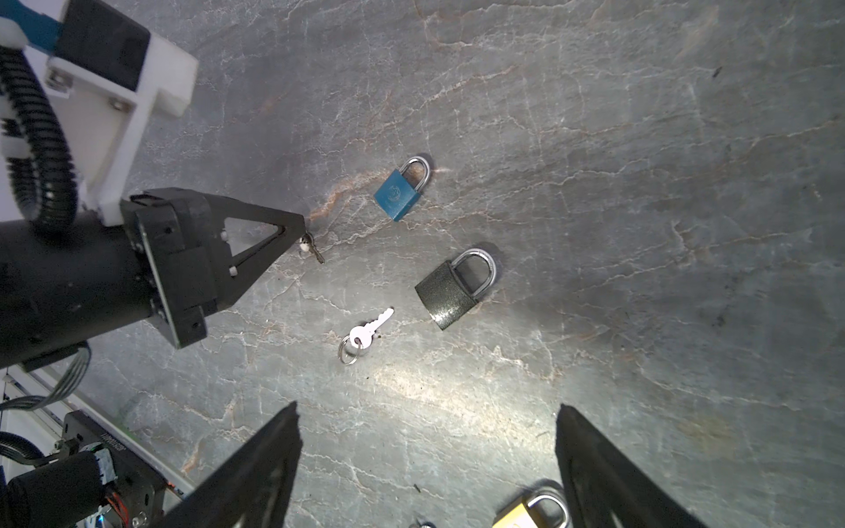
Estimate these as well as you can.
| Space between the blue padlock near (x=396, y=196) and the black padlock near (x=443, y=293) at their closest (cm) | 4.3 cm |
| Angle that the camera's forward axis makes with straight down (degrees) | 23 degrees |
